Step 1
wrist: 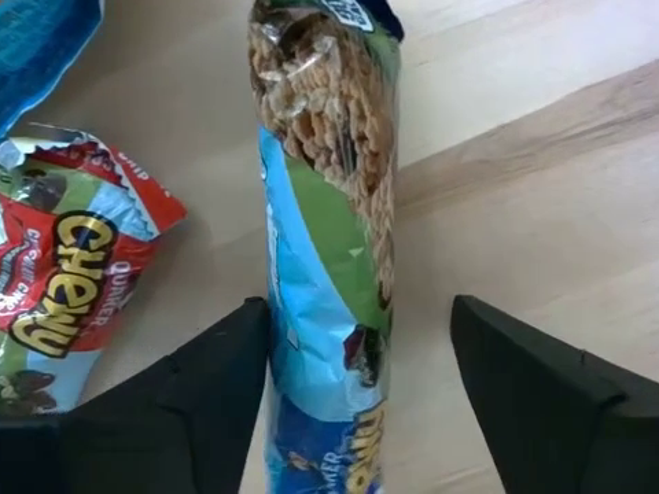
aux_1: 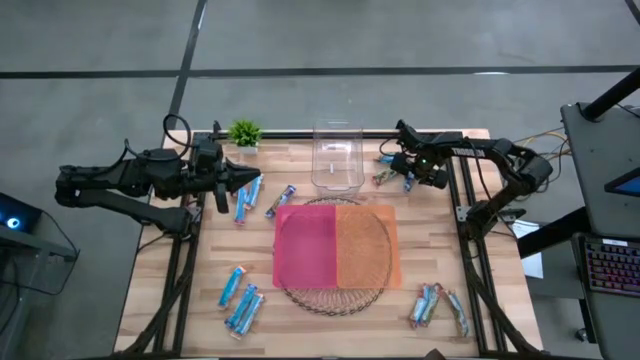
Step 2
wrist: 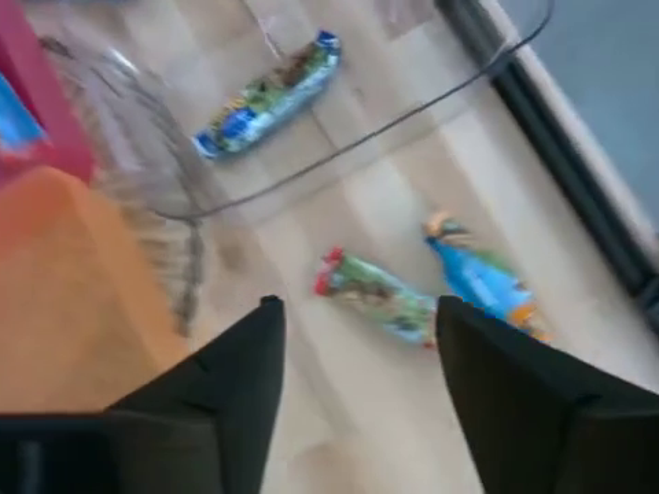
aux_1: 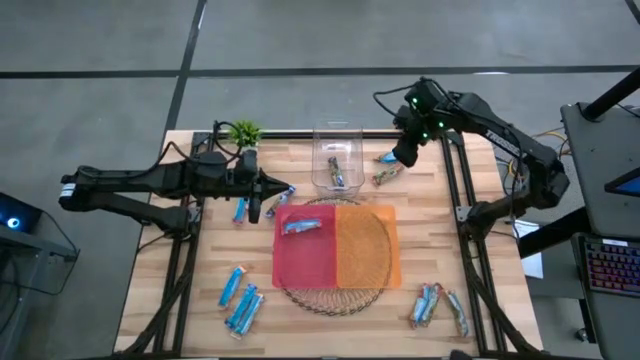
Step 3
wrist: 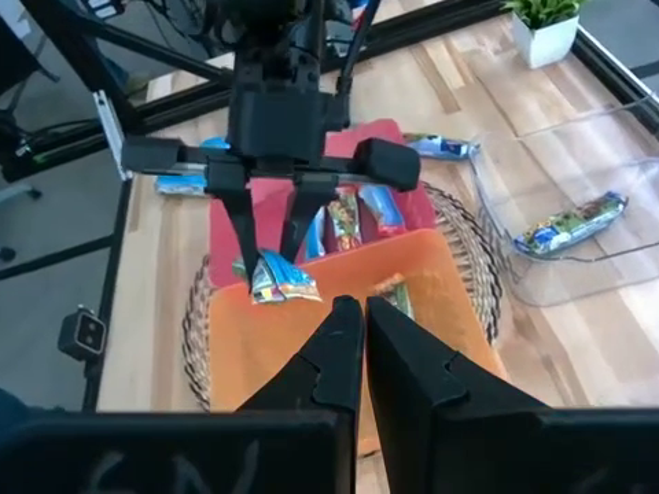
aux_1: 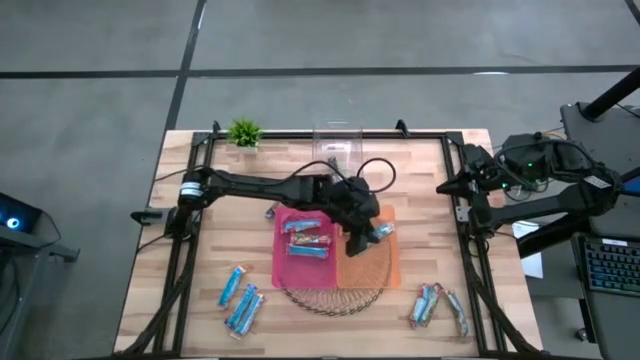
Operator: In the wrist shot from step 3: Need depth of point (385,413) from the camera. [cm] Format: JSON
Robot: {"value_cm": 8.7}
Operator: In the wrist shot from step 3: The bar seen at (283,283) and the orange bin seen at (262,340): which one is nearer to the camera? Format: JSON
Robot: {"value": "bar"}
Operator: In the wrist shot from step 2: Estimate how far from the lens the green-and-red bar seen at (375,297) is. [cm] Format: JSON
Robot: {"value_cm": 31.4}
